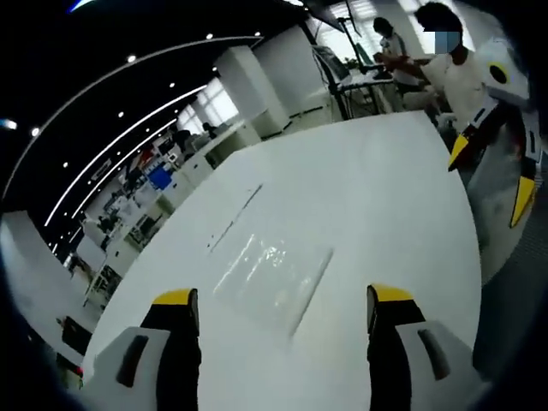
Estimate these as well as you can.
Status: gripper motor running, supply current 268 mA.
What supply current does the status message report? 268 mA
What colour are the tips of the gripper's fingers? Yellow
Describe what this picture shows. A wide-angle view from a gripper over a white table with a clear, shiny plastic item on it, in an office-like room with people and desks in the background.
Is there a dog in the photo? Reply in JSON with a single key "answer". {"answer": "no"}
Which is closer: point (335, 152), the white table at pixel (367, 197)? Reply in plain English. Of point (335, 152) and the white table at pixel (367, 197), the shallower in depth is the white table at pixel (367, 197).
